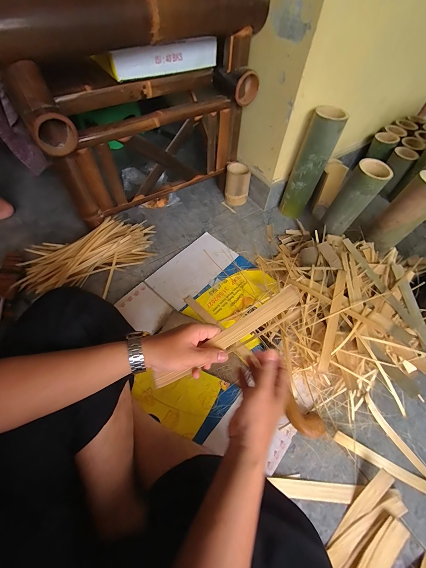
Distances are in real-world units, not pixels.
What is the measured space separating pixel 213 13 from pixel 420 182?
2.046 ft

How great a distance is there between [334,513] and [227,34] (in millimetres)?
1075

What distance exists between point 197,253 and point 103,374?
496mm

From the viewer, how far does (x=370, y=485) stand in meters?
0.475

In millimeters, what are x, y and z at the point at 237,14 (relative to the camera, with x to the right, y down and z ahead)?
(57, -626, 558)

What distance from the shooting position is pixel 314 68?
0.601 metres

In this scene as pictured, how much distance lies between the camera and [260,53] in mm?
642

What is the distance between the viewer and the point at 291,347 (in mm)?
619

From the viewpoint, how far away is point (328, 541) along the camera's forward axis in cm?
43.7

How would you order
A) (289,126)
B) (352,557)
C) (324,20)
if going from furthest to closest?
(289,126), (324,20), (352,557)

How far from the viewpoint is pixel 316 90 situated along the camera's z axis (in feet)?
2.167

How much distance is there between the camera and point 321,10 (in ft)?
1.642

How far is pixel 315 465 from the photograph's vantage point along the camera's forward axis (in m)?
0.500

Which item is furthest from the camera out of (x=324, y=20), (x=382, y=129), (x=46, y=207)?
(x=382, y=129)

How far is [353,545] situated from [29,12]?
1.076 meters

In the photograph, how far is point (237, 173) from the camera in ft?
2.814

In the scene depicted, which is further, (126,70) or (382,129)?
(382,129)

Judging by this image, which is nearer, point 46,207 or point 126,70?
point 126,70

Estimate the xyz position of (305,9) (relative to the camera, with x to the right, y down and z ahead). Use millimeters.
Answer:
(199, -587, 515)

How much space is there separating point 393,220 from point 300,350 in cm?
44.8

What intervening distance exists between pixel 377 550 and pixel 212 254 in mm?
730

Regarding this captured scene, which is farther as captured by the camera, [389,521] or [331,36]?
[331,36]

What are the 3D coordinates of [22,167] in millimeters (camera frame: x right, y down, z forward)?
(-734, -448, 928)
